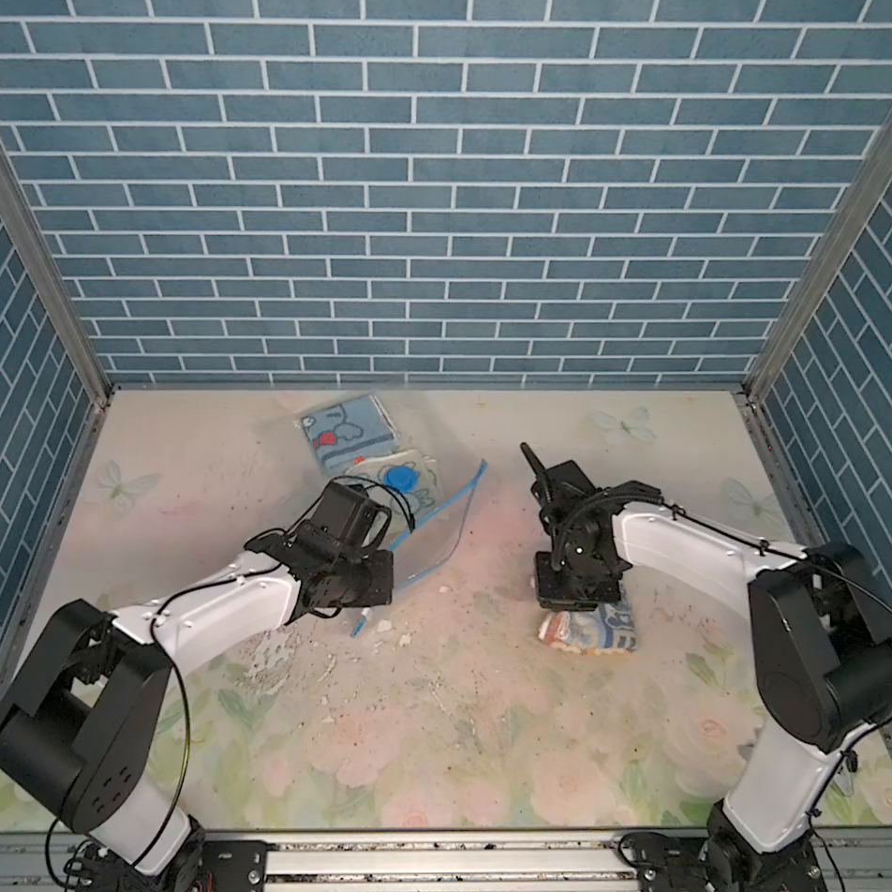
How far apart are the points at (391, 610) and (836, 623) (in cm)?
55.6
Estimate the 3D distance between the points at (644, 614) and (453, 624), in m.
0.26
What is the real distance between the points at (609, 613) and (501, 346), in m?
0.50
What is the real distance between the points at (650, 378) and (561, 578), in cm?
58.2
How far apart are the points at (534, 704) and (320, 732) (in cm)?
27.3
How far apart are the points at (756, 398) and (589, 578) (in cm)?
69.4
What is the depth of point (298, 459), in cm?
112.8
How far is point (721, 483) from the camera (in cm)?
111.1
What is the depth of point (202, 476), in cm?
111.4
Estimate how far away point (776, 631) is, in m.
0.50
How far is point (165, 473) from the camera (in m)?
1.11
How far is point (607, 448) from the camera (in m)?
1.16
